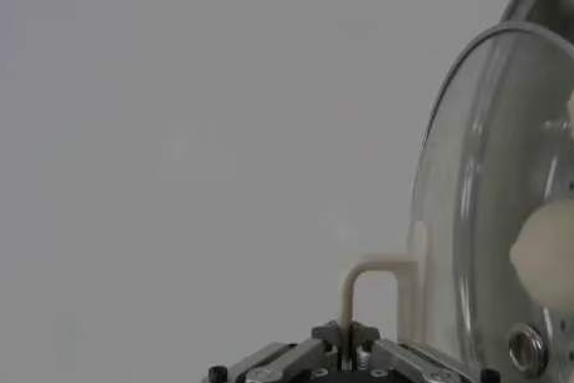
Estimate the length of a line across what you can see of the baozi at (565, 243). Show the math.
Real span ≈ 7.1 cm
Edge pixels: (565, 200), (565, 313)
Span in pixels = 313 - 200 = 113 px
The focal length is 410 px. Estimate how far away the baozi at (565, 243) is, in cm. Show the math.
Depth = focal length × real span / span in pixels = 410 × 7.1 / 113 = 25.8 cm
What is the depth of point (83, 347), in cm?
58.5
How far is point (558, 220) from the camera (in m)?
0.253
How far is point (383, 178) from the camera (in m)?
0.578
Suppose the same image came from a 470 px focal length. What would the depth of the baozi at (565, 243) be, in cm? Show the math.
Depth = focal length × real span / span in pixels = 470 × 7.1 / 113 = 29.5 cm
